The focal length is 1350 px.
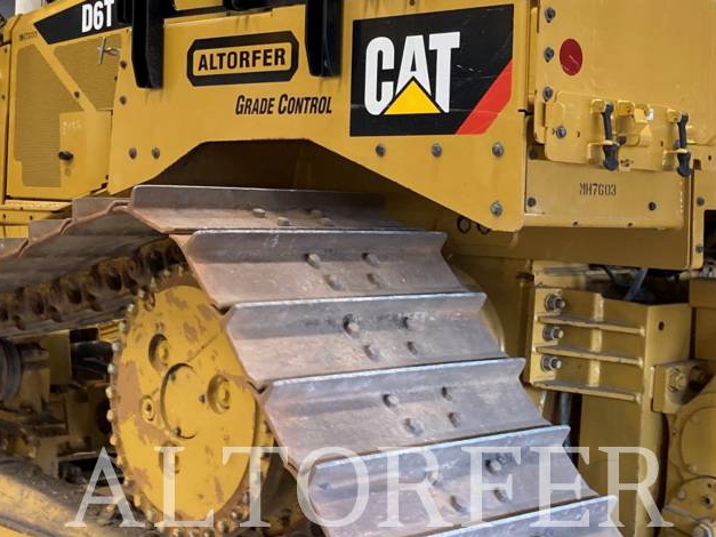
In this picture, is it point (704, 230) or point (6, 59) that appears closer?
point (704, 230)

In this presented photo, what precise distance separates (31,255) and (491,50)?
4.46 feet

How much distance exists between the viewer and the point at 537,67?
3.08 metres

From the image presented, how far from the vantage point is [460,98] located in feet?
10.5

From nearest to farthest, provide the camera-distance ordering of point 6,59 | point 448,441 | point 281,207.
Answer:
point 448,441, point 281,207, point 6,59

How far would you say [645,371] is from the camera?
377 centimetres

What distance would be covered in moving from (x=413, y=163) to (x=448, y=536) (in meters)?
0.96

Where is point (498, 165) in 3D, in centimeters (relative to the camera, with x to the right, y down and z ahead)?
(33, -24, 313)

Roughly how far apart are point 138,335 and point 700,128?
5.14 ft

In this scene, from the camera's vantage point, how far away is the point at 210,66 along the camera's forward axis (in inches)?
157

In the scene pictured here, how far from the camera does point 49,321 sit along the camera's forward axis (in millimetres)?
4067

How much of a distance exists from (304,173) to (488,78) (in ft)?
3.91

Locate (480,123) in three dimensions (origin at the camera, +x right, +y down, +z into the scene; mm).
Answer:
(288, -341, 3160)

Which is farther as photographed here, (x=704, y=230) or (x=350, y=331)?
(x=704, y=230)

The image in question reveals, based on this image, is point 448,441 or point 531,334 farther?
point 531,334

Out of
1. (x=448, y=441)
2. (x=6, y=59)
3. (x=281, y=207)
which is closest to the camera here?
(x=448, y=441)

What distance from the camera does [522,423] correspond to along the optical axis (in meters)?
3.15

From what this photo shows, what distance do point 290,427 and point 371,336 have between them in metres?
0.40

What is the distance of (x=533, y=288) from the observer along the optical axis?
12.7ft

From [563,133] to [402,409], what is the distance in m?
0.75

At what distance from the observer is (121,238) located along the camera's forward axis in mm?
3515

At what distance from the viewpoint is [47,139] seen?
17.5 feet

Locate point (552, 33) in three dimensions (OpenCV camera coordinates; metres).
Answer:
(0.45, -0.55, 3.10)
